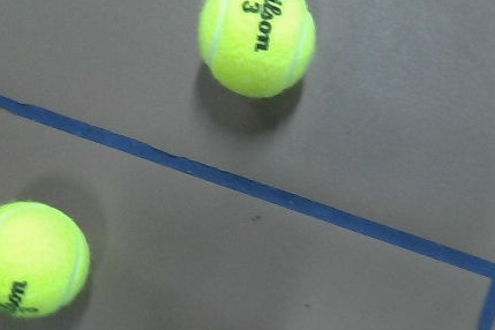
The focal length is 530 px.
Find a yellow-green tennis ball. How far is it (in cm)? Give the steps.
Position in the image: (256, 24)
Edges: (206, 63), (307, 6)
Size in the image = √((307 − 206)² + (63 − 6)²) = 116 px
Physical size ≈ 6.4 cm
Depth = focal length × physical size / size in the image = 530 × 6.4 / 116 = 29.2 cm
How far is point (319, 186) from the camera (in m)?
0.347
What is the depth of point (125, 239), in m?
0.352
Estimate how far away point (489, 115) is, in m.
0.342
